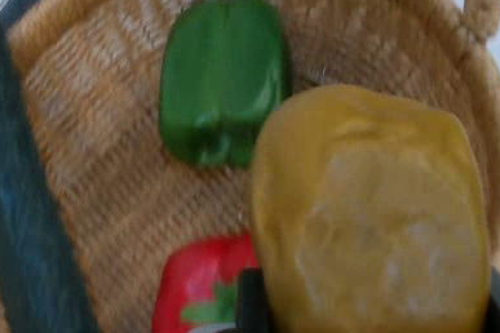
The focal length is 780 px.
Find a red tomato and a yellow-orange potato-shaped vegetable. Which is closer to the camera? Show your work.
Red tomato: pixel (195, 288), depth: about 34.3 cm
Yellow-orange potato-shaped vegetable: pixel (372, 249), depth: about 15.1 cm
Comparison: 15.1 < 34.3
Answer: yellow-orange potato-shaped vegetable
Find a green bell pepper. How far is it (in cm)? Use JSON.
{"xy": [224, 79], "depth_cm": 37.6}
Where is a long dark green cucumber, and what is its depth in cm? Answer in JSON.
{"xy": [3, 186], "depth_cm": 35.8}
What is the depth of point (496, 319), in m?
0.15
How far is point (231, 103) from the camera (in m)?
0.37
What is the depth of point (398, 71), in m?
0.41
